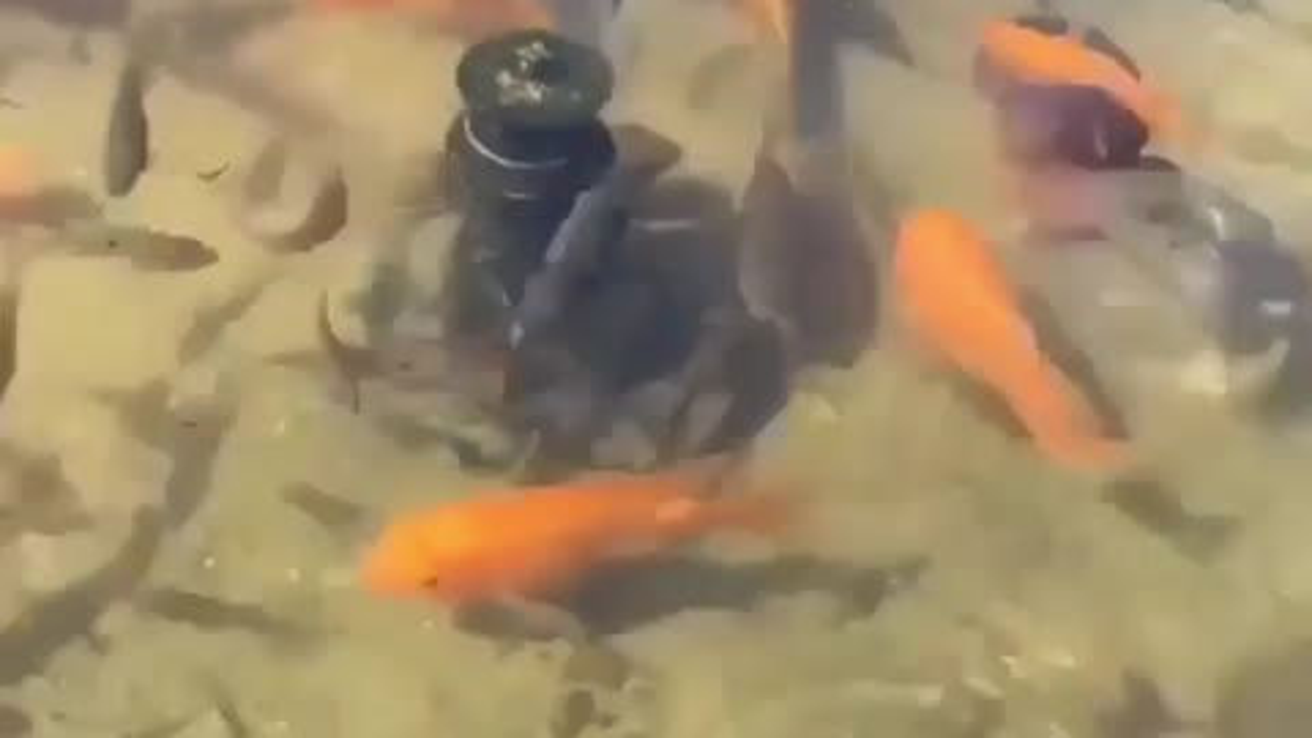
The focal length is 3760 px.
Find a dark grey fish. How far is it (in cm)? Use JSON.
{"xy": [217, 613], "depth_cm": 130.2}
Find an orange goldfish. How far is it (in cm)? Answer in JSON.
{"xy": [550, 534], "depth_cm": 129.2}
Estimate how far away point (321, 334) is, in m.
1.40
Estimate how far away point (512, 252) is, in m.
1.37
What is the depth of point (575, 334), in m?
1.36
